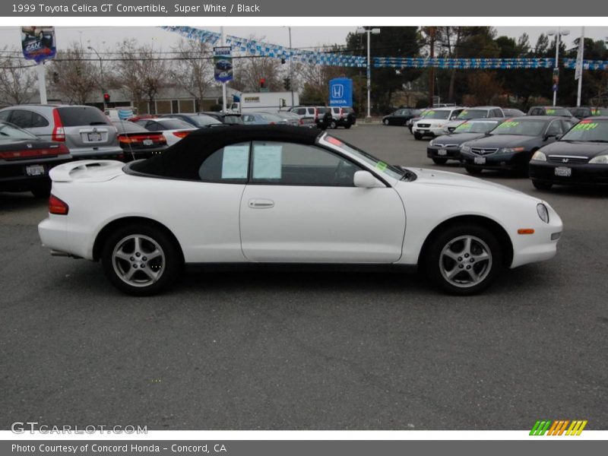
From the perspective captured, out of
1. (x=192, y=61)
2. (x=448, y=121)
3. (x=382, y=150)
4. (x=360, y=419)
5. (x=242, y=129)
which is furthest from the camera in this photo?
(x=192, y=61)

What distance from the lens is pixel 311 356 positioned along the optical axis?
4121 millimetres

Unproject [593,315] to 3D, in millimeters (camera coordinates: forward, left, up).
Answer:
(4867, -2431, -729)

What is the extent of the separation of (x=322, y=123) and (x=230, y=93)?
95.2ft

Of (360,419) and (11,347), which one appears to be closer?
(360,419)

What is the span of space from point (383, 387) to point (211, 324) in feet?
5.51

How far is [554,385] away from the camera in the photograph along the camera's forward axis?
3664mm

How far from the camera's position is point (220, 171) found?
5.32 metres

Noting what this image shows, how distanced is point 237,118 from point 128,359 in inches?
835

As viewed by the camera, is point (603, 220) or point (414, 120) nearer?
point (603, 220)

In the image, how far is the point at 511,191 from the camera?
18.5 ft

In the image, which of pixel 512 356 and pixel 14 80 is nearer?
pixel 512 356

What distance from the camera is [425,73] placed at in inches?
3105

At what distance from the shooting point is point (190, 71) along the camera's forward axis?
6519 centimetres

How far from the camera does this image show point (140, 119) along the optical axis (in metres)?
19.3

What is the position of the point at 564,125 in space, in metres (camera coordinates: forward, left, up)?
(14.91, -6.69, 2.63)

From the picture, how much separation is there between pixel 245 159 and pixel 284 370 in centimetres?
216

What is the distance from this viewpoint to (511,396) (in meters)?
3.54

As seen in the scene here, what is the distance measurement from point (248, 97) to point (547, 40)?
130ft

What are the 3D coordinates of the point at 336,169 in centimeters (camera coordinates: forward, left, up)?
(526, -29, 53)

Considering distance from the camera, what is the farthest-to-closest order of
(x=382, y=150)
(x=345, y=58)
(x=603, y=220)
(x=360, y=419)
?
(x=345, y=58) → (x=382, y=150) → (x=603, y=220) → (x=360, y=419)

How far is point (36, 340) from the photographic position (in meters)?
4.46

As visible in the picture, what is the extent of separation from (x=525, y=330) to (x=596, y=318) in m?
0.73
